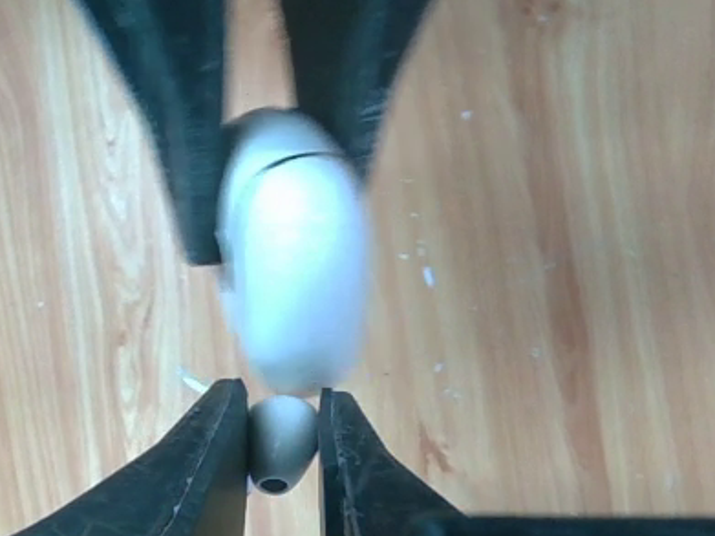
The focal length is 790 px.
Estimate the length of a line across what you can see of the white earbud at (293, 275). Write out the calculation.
Physical size ≈ 5.2 cm
Edge pixels: (293, 112), (293, 394)
Size in pixels = 394 - 112 = 282 px
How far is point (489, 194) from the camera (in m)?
0.331
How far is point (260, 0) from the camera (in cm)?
34.4
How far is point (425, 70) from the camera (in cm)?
33.5
